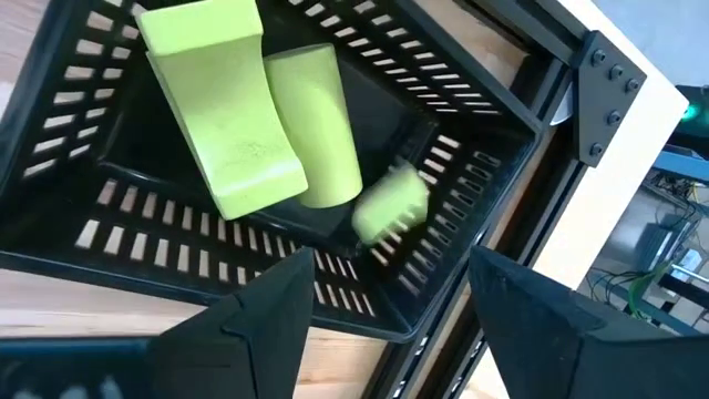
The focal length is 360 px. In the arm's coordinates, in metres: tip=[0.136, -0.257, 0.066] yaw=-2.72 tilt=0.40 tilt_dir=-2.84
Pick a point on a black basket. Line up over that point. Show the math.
Black basket: at (465, 166)
Spot straight below the gripper: (340, 202)
Offset right in the picture ≈ 0.064 m
Offset up in the picture ≈ 0.008 m
Picture right, in the arm's axes = (cos(yaw), sin(yaw)) = (cos(-2.72), sin(-2.72)) = (-0.912, -0.409)
Picture up, in the arm's axes = (-sin(yaw), cos(yaw)) = (0.409, -0.912)
Move = offset right · picture right + offset up · picture up = 0.064 · (-0.912, -0.409) + 0.008 · (0.409, -0.912) = (-0.055, -0.033) m
Target = tip + move = (0.136, -0.257) + (-0.055, -0.033) = (0.081, -0.290) m
Distance to move = √((-0.055)² + (-0.033)²) = 0.064 m
Lined up before the move (within 0.02 m)? 0.064 ≥ 0.02, so no
